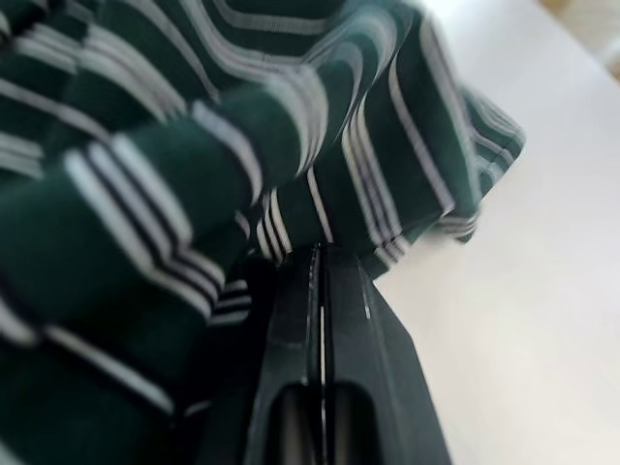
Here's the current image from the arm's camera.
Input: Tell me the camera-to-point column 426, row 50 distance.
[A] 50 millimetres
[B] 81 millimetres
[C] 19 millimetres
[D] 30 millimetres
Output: [B] 81 millimetres
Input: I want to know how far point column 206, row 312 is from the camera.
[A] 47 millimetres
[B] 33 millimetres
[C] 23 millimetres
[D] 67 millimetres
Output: [D] 67 millimetres
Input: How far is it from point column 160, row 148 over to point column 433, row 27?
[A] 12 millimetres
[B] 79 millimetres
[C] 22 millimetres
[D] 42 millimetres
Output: [B] 79 millimetres
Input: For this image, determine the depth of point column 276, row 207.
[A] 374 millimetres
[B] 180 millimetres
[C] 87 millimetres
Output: [C] 87 millimetres
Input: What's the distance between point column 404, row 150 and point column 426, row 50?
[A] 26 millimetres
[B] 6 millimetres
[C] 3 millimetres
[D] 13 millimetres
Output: [A] 26 millimetres
